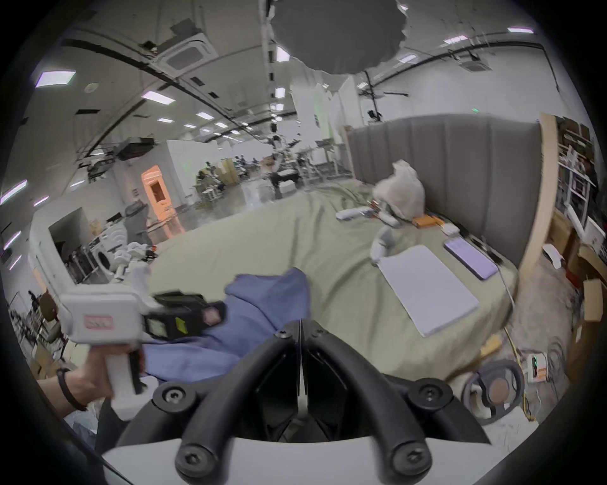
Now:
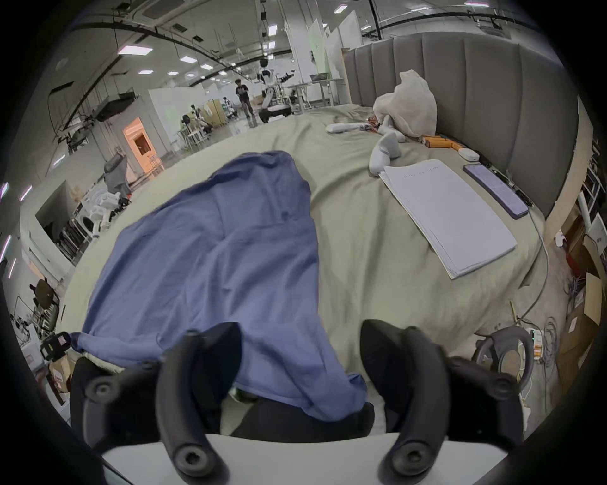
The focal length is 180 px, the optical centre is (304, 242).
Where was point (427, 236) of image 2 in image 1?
[407, 309]
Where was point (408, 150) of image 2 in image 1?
[401, 236]
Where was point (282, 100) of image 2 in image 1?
[291, 165]
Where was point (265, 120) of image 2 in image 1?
[275, 184]
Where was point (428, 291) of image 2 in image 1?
[406, 345]
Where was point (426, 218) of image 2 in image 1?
[408, 298]
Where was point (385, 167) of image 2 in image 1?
[382, 259]
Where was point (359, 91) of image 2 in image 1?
[360, 167]
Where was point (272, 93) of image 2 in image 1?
[282, 158]
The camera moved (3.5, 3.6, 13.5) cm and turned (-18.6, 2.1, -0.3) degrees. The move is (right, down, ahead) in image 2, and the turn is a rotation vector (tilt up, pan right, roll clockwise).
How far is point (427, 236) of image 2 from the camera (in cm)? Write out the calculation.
In image 1: (407, 309)
Lens distortion: too large to triangulate
Depth ≈ 18.1 cm
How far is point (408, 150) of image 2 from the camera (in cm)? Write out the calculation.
In image 1: (401, 236)
Lens distortion: too large to triangulate
Depth ≈ 33.3 cm
